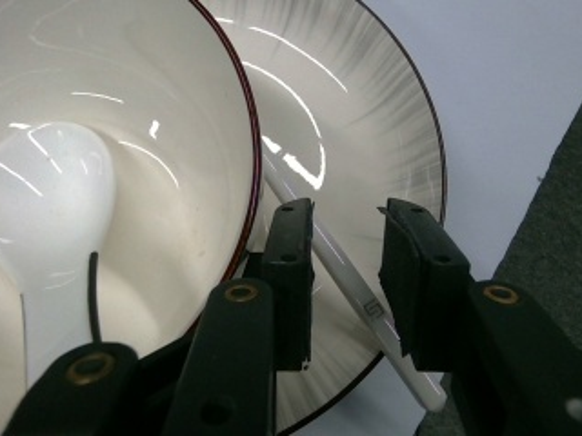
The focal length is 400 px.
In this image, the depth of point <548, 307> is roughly 778 millimeters.
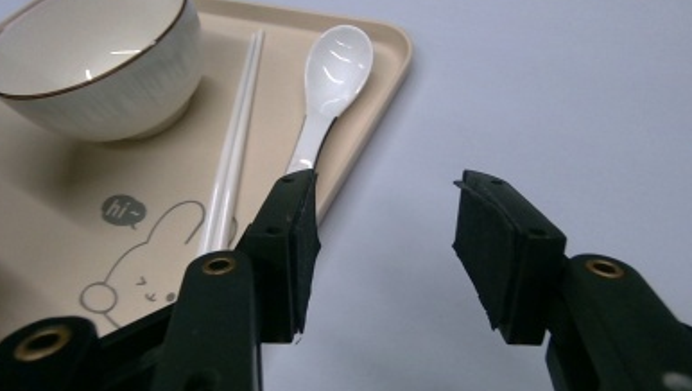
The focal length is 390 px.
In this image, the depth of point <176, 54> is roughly 206 millimeters.
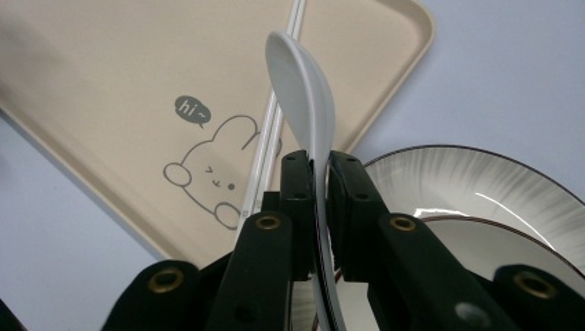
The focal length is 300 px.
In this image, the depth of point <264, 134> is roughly 216 millimeters.
